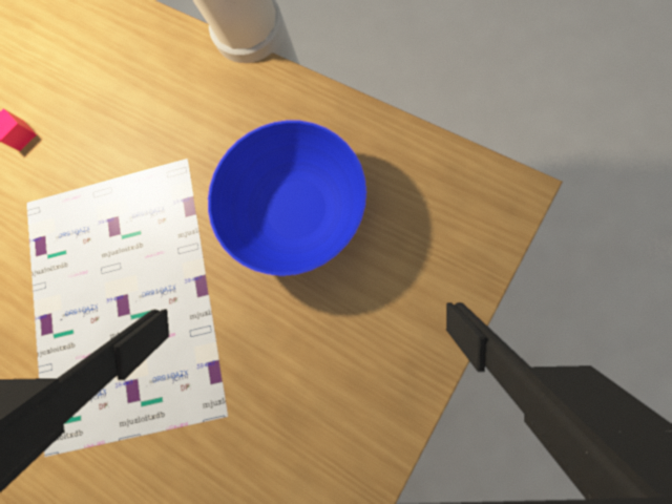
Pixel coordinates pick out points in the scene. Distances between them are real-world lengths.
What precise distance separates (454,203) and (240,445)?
33.7 centimetres

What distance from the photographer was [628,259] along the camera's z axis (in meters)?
1.219

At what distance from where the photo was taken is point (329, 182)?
0.507 m

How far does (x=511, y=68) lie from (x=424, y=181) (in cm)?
107.8

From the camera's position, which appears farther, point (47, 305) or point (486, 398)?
point (486, 398)

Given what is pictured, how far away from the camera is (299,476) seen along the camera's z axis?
458 mm

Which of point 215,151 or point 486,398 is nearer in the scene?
point 215,151

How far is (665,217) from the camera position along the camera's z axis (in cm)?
122.7

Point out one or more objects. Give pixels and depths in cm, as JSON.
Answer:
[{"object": "bowl", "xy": [287, 197], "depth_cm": 51.4}, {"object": "cube", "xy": [15, 130], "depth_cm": 55.8}]

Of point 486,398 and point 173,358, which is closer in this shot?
point 173,358

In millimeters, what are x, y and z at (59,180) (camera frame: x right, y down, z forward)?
(-340, -89, 565)

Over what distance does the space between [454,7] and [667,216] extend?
0.871m

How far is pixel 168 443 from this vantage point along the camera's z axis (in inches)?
19.00

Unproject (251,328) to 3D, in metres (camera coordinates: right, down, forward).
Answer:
(-0.091, 0.082, 0.495)

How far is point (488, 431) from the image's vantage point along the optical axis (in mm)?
1184

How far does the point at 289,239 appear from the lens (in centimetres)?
50.4

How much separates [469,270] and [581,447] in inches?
15.93

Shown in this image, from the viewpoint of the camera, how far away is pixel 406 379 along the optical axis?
18.19 inches
